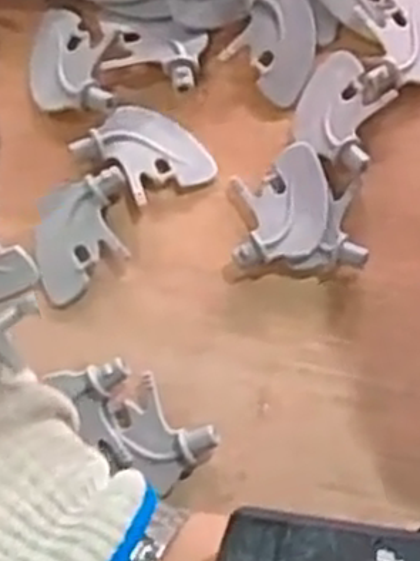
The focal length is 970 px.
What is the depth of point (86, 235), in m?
0.33
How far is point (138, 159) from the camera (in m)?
0.34
